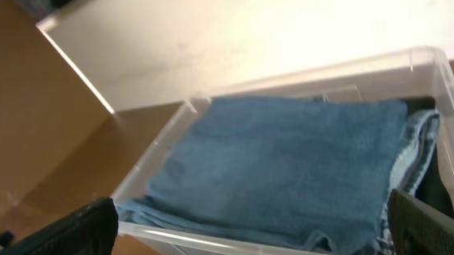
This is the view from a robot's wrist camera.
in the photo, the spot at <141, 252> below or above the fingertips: Below.
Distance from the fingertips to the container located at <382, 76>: 314 mm.
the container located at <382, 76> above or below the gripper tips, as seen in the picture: Above.
